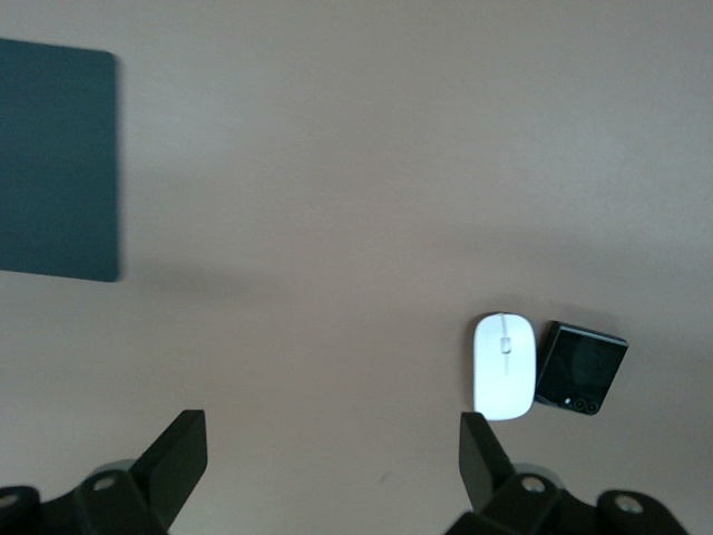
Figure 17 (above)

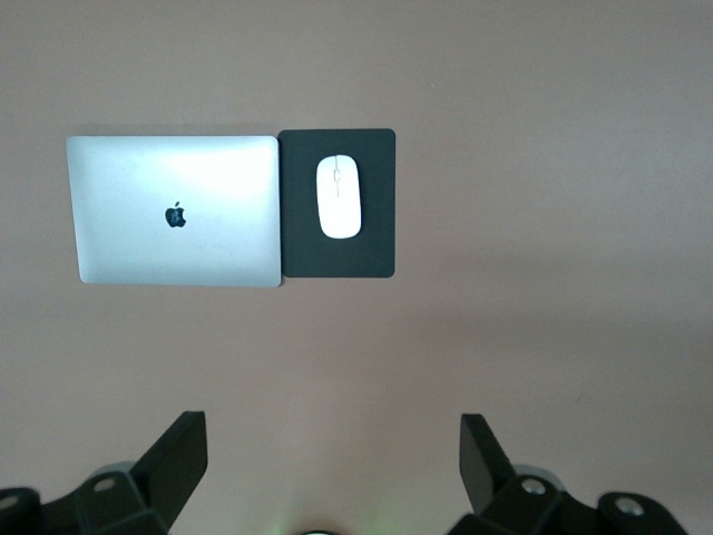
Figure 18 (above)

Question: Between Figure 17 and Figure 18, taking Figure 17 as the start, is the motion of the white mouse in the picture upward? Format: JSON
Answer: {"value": "yes"}

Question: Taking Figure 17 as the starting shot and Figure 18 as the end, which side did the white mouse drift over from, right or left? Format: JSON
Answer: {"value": "right"}

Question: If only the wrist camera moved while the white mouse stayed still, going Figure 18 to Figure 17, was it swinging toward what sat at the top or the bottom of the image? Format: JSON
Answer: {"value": "the top"}

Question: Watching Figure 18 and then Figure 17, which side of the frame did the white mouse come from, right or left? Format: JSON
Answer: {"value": "left"}

